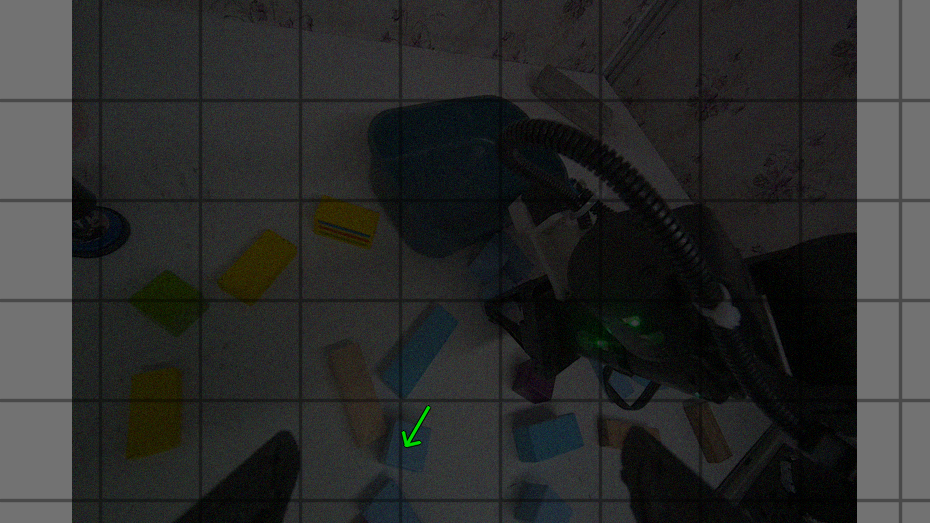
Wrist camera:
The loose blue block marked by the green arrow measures 33 millimeters across.
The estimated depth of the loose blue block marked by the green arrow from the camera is 255 millimeters.
